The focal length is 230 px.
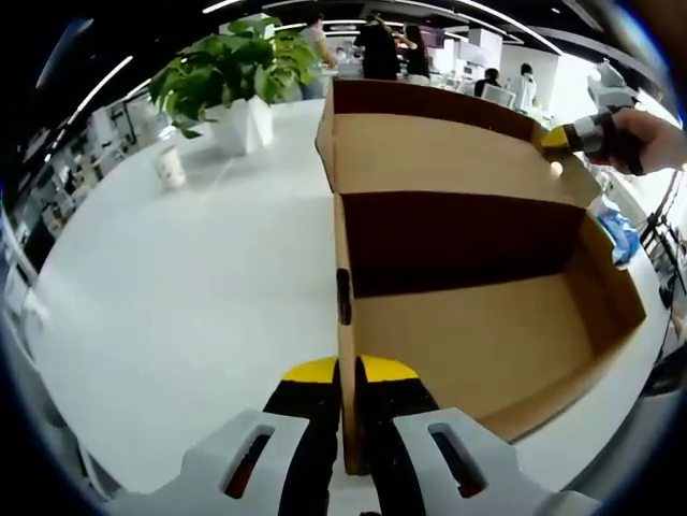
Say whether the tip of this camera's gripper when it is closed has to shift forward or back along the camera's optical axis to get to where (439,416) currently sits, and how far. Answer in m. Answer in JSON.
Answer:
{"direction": "back", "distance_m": 0.069}

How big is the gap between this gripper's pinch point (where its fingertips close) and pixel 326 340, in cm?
5.6

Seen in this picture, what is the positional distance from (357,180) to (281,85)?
1.056 ft

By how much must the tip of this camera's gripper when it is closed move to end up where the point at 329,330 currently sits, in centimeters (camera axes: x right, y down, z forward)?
(-1.6, 1.0, 5.6)

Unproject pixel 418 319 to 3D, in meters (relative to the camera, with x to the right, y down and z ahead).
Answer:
(0.057, 0.054, 0.183)

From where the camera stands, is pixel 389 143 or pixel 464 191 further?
pixel 389 143

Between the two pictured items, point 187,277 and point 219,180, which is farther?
point 219,180

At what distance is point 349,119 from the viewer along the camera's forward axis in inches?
8.17

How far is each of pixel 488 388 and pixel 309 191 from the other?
12.44 inches

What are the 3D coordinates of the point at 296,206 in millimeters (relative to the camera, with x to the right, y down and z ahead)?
(-72, -65, 288)

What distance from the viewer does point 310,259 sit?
0.754ft

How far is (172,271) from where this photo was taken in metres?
0.22

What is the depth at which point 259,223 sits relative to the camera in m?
0.27

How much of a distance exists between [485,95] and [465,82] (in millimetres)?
549

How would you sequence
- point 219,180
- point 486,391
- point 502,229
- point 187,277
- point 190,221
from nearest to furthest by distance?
point 486,391 → point 502,229 → point 187,277 → point 190,221 → point 219,180

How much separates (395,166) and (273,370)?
0.609 ft

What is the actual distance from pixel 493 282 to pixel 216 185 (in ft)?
1.46

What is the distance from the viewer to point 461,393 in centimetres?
14.1

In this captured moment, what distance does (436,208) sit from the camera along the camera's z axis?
15.3 centimetres

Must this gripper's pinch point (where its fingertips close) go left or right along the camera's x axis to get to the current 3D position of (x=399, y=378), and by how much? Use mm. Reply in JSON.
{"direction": "right", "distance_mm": 22}

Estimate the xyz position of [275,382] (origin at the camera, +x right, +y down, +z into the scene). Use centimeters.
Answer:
(-5.9, 9.8, 15.1)

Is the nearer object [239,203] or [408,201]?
[408,201]

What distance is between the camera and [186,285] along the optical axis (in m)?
0.21

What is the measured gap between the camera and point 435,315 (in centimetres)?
18.4

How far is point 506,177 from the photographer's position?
0.537 ft

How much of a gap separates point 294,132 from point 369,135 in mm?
395

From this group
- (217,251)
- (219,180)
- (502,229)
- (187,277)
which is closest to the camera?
(502,229)
